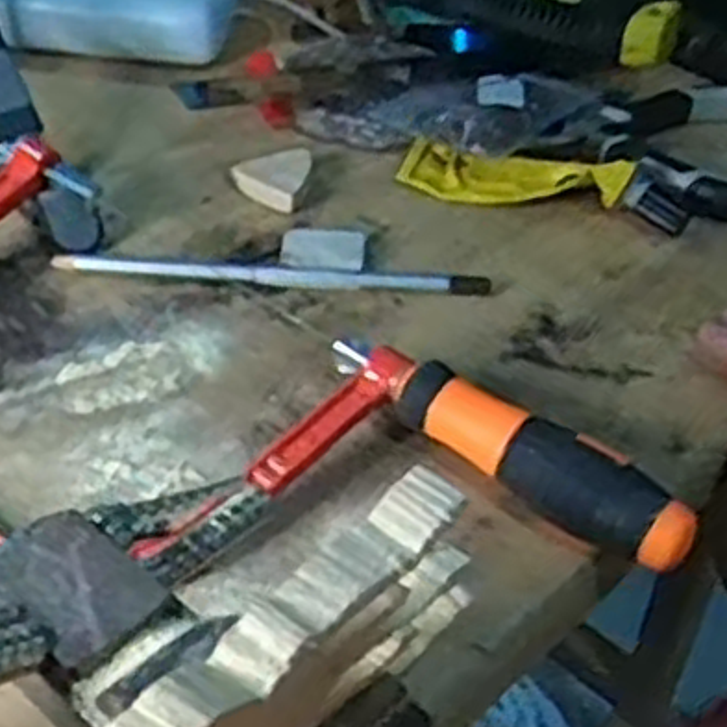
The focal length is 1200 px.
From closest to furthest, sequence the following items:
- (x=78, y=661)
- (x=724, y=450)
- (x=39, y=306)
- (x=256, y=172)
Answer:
1. (x=78, y=661)
2. (x=724, y=450)
3. (x=39, y=306)
4. (x=256, y=172)

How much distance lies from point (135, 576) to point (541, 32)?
384 mm

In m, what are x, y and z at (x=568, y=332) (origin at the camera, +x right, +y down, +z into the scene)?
(0.080, -0.012, 0.466)

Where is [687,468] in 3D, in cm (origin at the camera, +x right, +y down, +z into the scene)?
(11.5, 3.7, 41.9)

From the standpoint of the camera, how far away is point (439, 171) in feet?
1.76

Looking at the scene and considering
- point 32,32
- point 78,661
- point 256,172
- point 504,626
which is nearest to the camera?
point 78,661

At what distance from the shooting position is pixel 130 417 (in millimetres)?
426

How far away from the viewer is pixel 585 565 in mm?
380

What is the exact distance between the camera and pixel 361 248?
49.2 centimetres

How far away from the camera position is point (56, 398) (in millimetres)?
433

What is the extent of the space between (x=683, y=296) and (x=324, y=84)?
0.657ft

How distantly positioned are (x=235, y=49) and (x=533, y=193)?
0.649 ft

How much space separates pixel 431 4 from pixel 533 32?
0.05 meters

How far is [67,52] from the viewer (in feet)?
1.95

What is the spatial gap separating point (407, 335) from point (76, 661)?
225 mm

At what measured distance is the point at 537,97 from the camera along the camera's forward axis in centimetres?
55.7

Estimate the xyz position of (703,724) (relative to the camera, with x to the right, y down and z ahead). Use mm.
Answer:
(256, 271, 870)

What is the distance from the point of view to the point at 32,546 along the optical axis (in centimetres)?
28.7

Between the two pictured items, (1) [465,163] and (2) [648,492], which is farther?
(1) [465,163]

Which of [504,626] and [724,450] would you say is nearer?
[504,626]

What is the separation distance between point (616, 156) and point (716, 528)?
0.18 metres

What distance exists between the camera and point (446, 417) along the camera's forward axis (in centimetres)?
40.2
